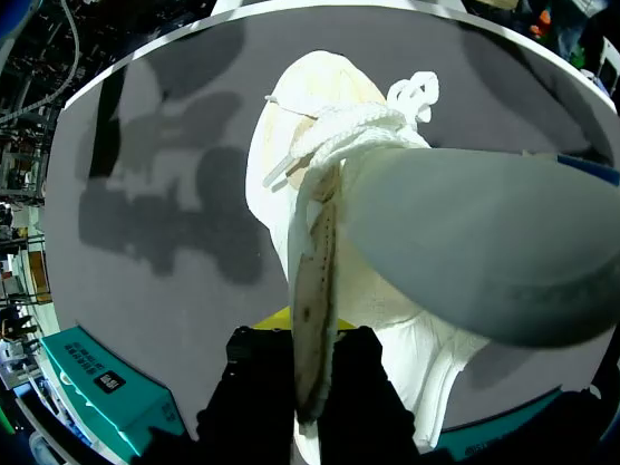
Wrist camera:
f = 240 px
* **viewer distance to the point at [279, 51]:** 0.228 metres.
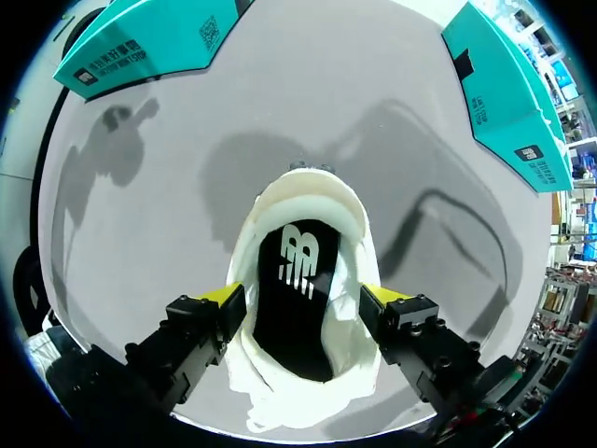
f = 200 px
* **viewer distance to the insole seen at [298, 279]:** 0.146 metres.
